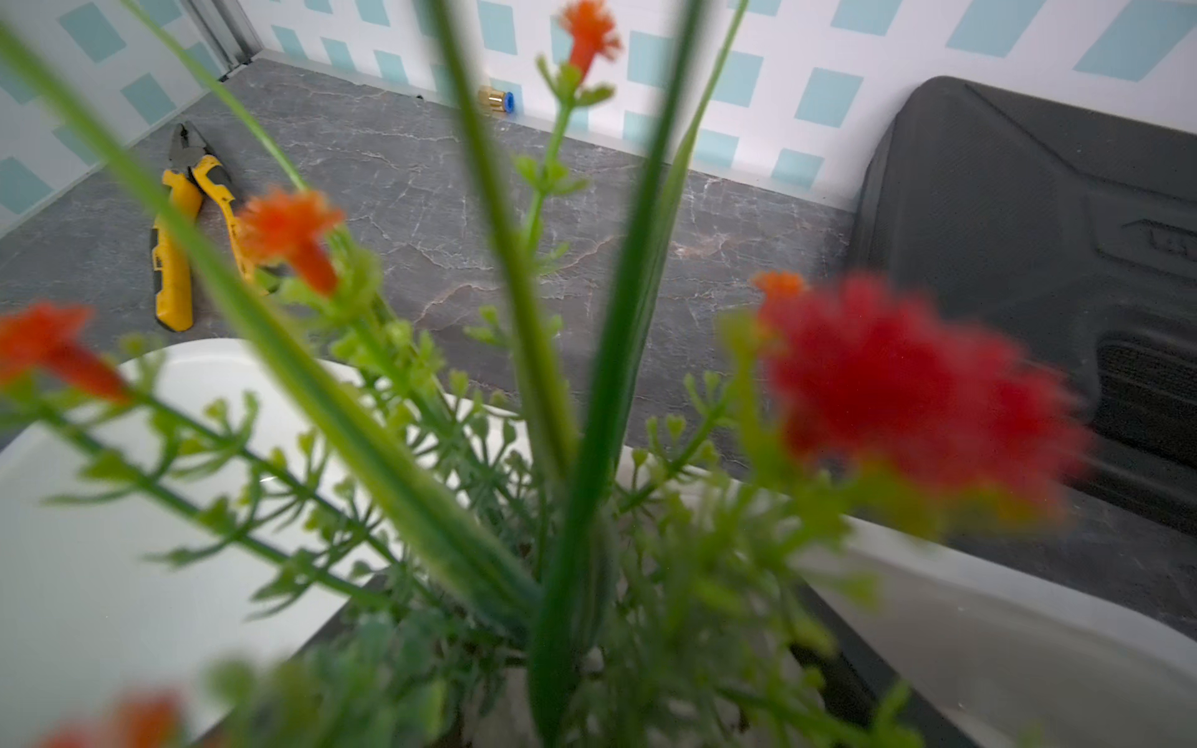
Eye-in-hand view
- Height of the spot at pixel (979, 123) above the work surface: 7 cm.
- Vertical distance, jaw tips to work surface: 8 cm.
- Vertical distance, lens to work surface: 19 cm.
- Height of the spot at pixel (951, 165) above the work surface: 7 cm.
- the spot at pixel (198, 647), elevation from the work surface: 0 cm.
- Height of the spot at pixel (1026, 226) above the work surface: 7 cm.
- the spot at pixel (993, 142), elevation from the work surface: 7 cm.
